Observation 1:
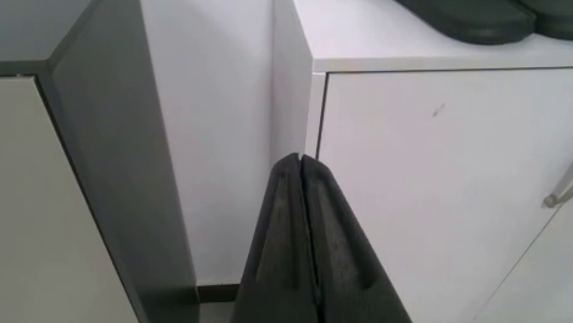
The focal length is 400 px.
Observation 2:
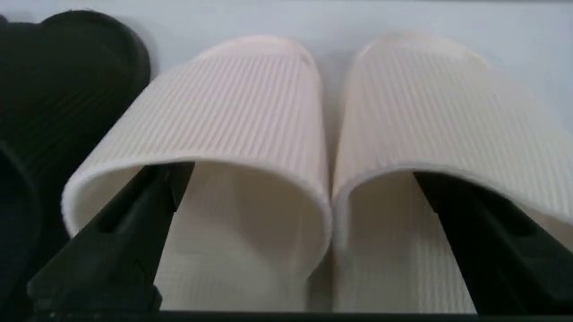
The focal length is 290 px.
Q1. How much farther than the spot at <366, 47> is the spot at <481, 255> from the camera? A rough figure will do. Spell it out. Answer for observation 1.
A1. thirteen centimetres

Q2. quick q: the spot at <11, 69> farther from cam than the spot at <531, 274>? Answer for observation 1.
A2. no

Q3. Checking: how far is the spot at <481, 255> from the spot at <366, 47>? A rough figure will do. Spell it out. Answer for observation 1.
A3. twenty-four centimetres

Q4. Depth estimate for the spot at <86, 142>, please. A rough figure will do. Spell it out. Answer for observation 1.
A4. twenty-six centimetres

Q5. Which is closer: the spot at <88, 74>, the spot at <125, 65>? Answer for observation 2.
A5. the spot at <88, 74>

